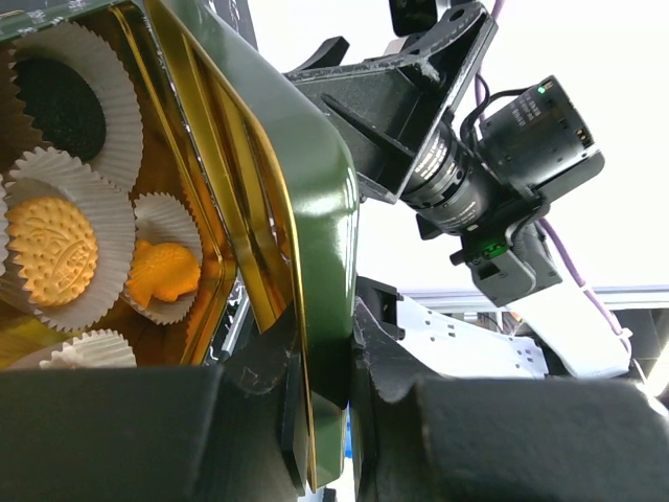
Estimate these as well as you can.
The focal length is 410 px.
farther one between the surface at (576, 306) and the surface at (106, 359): The surface at (576, 306)
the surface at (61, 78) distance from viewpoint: 18.4 cm
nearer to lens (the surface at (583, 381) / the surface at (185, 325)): The surface at (583, 381)
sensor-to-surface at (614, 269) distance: 76.4 cm
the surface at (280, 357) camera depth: 8.8 cm
